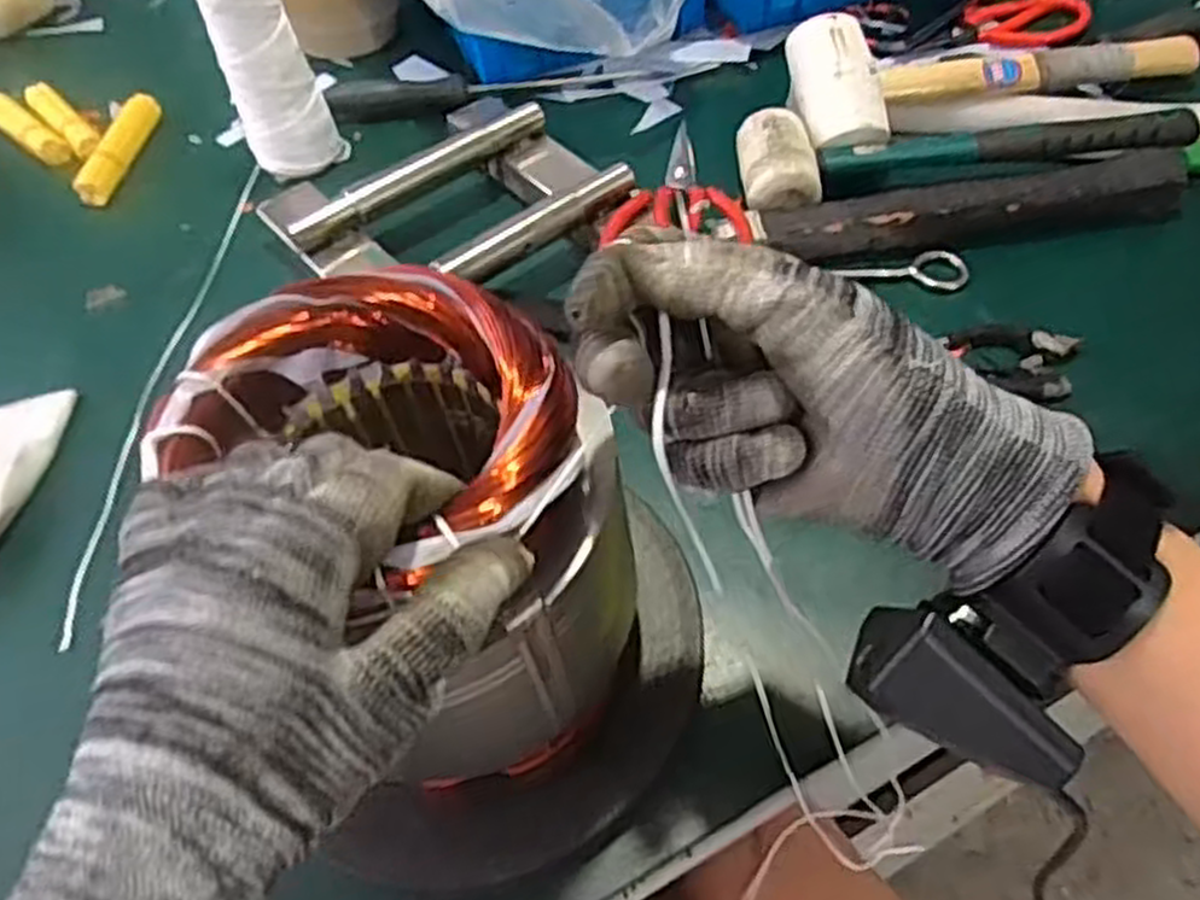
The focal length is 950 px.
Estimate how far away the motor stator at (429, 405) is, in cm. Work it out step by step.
Edge pixels: (232, 311), (587, 723)
Actual span ~ 20.0 cm
Apparent span = sqrt((587 - 232)**2 + (723 - 311)**2) = 544 px
Depth = focal length * actual span / apparent span = 950 * 20.0 / 544 = 34.9 cm
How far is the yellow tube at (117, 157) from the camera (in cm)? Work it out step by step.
Edge pixels: (152, 96), (83, 203)
Actual span ~ 8.8 cm
Apparent span = sqrt((152 - 83)**2 + (203 - 96)**2) = 127 px
Depth = focal length * actual span / apparent span = 950 * 8.8 / 127 = 65.8 cm
